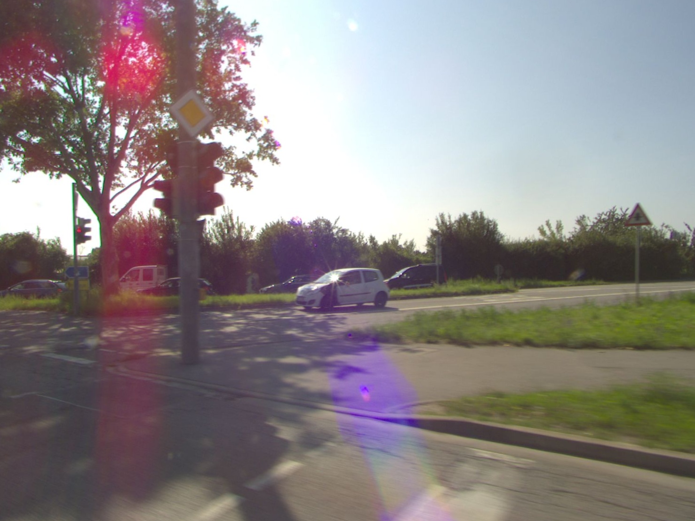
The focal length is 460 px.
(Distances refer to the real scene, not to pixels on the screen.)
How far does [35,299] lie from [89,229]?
9.22 metres

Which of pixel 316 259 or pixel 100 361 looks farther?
pixel 316 259

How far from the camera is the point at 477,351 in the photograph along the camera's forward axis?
28.2 ft

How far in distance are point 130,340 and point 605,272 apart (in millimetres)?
44752

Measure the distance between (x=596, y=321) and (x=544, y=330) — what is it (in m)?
3.17

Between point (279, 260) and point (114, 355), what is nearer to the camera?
point (114, 355)

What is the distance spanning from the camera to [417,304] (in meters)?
19.0

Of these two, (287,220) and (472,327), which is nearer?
(472,327)

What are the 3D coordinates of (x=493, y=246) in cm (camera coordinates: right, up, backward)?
(1329, 119, -4299)

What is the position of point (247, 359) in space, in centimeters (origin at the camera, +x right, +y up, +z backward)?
(-175, -166, -795)

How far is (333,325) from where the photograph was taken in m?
12.6

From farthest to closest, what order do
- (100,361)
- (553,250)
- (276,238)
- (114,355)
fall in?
1. (553,250)
2. (276,238)
3. (114,355)
4. (100,361)

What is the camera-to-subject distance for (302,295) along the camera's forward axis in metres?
16.6

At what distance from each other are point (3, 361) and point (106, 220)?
1376 centimetres

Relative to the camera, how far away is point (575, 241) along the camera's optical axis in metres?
45.7

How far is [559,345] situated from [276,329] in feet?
21.1

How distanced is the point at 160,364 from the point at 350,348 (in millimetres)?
3541

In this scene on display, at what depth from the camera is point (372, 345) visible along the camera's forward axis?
30.7ft

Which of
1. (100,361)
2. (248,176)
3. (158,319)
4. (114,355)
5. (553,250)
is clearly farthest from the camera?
(553,250)

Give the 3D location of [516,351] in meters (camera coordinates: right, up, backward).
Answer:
(3.12, -1.63, -8.70)

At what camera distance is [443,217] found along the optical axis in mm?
41903

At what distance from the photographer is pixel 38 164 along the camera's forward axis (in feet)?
72.0

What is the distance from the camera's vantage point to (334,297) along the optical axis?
16702mm
